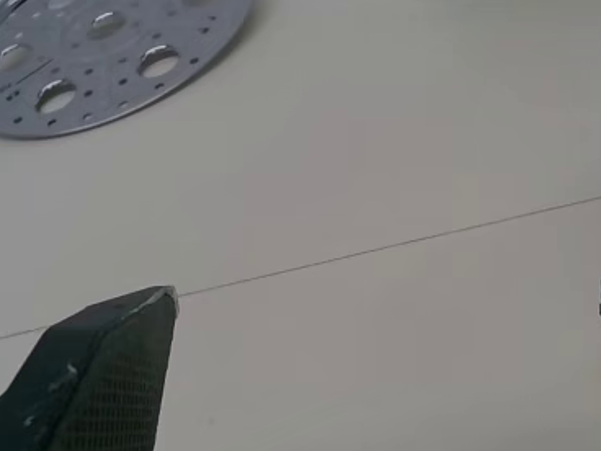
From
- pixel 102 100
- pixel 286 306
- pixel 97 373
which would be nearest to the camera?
pixel 97 373

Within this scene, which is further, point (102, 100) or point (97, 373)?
point (102, 100)

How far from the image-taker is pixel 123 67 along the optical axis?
43.0 centimetres

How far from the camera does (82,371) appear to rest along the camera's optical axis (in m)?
0.070

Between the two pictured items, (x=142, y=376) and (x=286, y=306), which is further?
(x=286, y=306)

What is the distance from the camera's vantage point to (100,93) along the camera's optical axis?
41.7 centimetres

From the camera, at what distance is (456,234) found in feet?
0.823

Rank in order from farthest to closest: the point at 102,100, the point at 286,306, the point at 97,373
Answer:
the point at 102,100 → the point at 286,306 → the point at 97,373

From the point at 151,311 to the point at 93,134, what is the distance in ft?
1.075

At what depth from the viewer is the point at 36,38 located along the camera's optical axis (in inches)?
19.20

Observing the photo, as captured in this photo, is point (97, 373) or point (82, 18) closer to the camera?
point (97, 373)

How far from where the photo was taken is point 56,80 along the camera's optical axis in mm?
442

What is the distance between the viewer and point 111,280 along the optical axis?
29.5 cm

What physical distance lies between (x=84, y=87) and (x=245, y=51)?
107mm

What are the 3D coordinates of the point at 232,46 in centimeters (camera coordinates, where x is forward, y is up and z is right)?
(42.3, 11.4, -4.2)

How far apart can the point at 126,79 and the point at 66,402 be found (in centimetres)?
38.1

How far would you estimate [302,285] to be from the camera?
10.10 inches

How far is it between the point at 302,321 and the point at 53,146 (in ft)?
0.767

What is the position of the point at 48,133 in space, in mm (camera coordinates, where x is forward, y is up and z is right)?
(406, 56, -152)

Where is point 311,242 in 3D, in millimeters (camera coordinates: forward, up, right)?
(272, -7, 5)

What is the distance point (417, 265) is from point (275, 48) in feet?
0.701

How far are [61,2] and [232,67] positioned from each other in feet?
0.637

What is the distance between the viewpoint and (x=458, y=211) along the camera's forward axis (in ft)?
0.848
